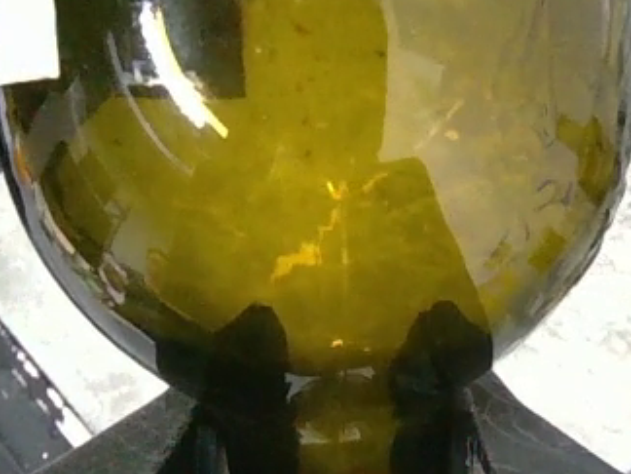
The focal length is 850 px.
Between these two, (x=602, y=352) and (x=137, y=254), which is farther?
(x=602, y=352)

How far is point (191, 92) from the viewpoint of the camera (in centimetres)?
9.2

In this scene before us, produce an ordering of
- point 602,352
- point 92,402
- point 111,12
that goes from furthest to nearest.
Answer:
point 92,402
point 602,352
point 111,12

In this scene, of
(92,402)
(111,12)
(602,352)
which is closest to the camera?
(111,12)

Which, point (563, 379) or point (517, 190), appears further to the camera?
point (563, 379)

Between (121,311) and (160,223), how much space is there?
0.014 m

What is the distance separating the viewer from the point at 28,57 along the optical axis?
0.331 ft

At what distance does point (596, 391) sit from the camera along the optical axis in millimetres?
394

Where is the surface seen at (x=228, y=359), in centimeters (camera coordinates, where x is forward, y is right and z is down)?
(10.0, -1.0, 1.4)

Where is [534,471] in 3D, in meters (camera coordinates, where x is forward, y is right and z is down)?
(0.082, 0.022, 0.023)

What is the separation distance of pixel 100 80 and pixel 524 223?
5.1 centimetres

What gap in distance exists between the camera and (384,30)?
0.089 meters

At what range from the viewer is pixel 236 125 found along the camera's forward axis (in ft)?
0.301

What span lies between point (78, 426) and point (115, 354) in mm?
44

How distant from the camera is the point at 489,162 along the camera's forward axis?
0.095m

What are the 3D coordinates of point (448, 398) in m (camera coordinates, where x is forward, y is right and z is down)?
(0.109, 0.017, 0.021)

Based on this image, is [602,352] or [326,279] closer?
[326,279]

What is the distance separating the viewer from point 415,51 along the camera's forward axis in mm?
90

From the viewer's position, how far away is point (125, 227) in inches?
3.88

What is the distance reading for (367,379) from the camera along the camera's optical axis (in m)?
0.101

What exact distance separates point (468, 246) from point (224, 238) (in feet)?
0.090

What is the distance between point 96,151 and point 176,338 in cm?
2.3

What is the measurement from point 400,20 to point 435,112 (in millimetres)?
10
